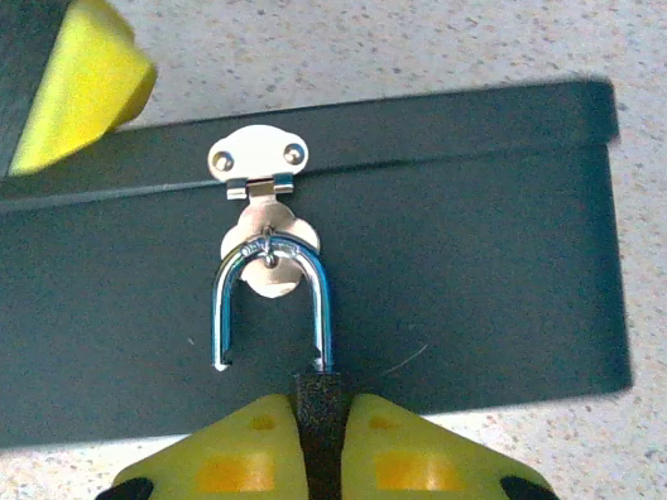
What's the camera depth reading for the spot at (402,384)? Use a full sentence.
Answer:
The camera sees the spot at (402,384) at a depth of 0.114m.
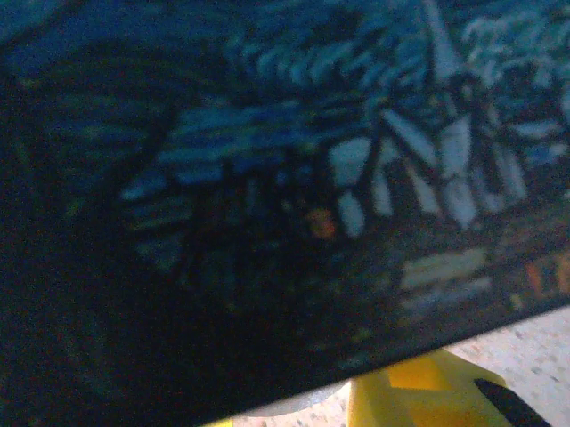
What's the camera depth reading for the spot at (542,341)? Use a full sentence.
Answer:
The camera sees the spot at (542,341) at a depth of 0.154m.
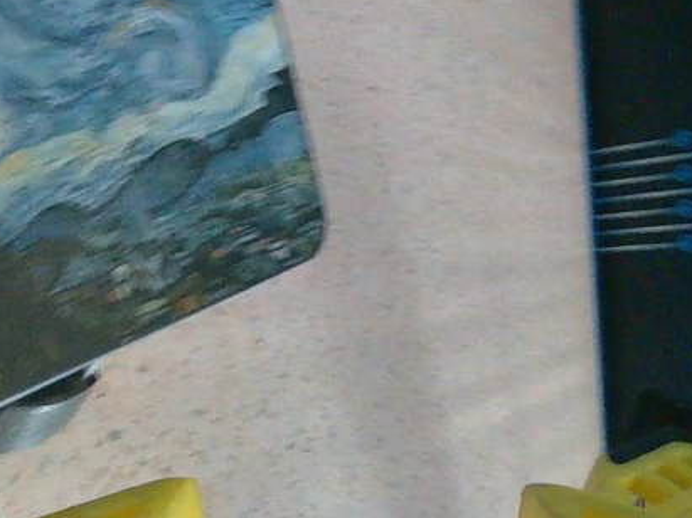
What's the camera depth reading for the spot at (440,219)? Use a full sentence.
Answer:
The camera sees the spot at (440,219) at a depth of 0.442m.
